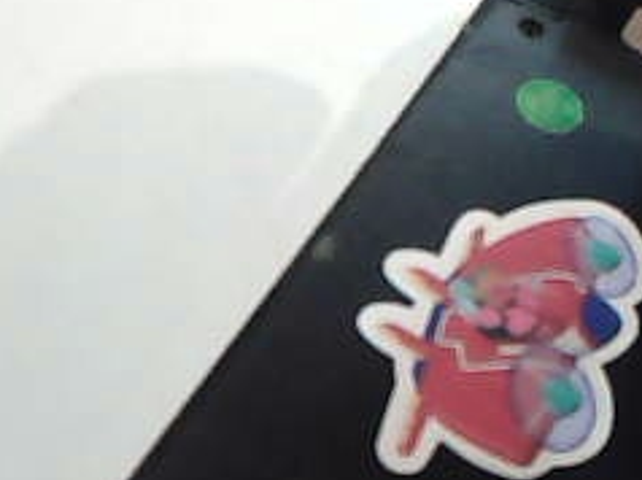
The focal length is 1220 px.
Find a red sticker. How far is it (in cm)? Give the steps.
Pixel: (513, 319)
Edges: (391, 359), (635, 327)
Size in the image = sqrt((635 - 391)^2 + (359 - 327)^2) = 246 px
True size ≈ 3.2 cm
Distance from the camera = focal length * true size / size in the image = 1220 * 3.2 / 246 = 15.9 cm
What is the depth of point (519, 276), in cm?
15.7
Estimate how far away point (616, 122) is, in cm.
17.6
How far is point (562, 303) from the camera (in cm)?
15.7
